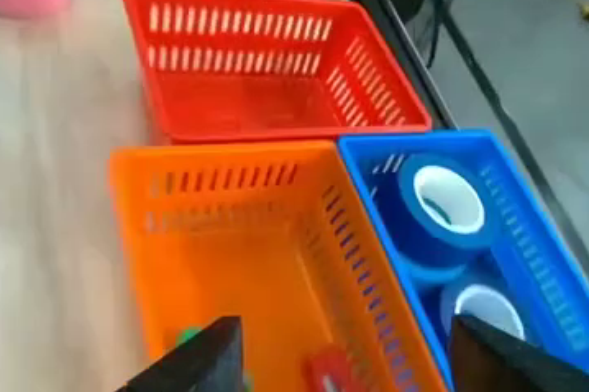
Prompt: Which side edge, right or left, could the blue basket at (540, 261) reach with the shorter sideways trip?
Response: right

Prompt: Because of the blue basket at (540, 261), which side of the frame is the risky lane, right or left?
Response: right

